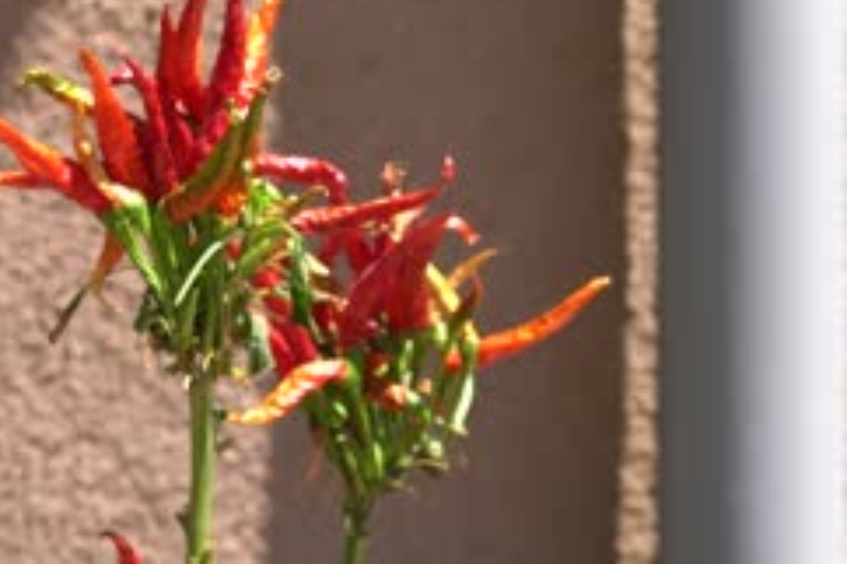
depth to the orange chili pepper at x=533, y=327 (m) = 1.5
